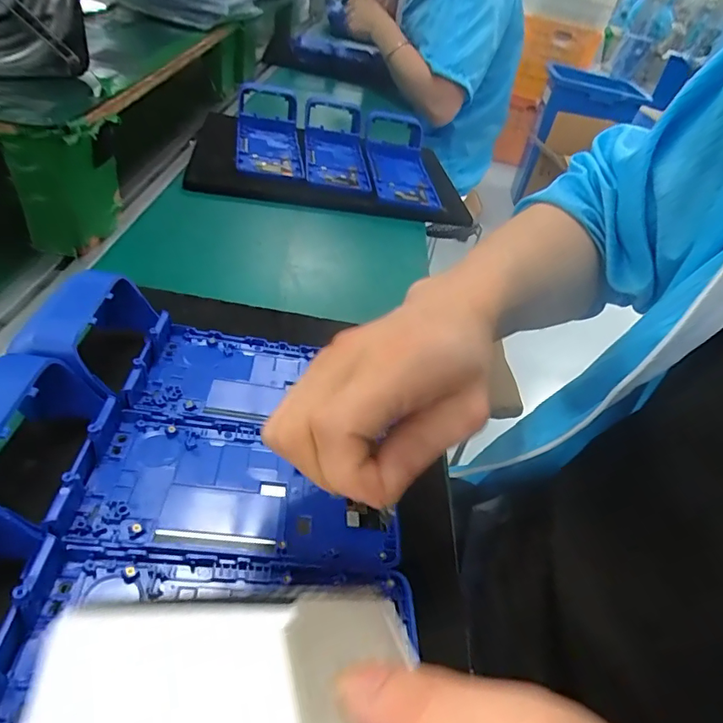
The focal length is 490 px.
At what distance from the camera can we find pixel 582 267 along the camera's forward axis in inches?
12.89

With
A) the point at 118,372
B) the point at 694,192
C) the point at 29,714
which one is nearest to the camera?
the point at 29,714

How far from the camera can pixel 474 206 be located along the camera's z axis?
139.3 cm

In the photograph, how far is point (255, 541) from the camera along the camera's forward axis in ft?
0.804

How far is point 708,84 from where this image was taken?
272mm

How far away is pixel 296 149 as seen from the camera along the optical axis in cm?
66.6

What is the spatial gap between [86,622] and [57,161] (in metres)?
0.331

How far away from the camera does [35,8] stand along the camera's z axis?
0.386 metres

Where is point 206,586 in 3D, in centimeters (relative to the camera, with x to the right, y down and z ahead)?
(-7.0, 10.2, 22.1)

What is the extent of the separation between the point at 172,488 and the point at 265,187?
408mm

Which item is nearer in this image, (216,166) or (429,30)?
(216,166)

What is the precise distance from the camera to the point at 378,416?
0.576 ft

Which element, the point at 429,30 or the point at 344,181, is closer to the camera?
the point at 344,181

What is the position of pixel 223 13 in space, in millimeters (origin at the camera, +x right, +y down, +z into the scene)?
(-193, -487, 683)

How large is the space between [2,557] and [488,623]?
0.972 ft

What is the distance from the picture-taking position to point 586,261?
0.329 metres

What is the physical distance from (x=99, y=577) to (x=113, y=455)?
0.067 meters

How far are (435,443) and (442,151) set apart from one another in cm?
108.1

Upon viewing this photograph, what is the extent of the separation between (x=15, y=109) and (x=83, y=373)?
25.2cm

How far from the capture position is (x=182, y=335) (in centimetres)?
34.0

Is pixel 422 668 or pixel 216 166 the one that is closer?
pixel 422 668

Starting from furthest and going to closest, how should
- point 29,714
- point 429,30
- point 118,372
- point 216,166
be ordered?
point 429,30 > point 216,166 > point 118,372 > point 29,714

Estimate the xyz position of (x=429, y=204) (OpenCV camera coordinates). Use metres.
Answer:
(0.086, -0.198, 0.617)
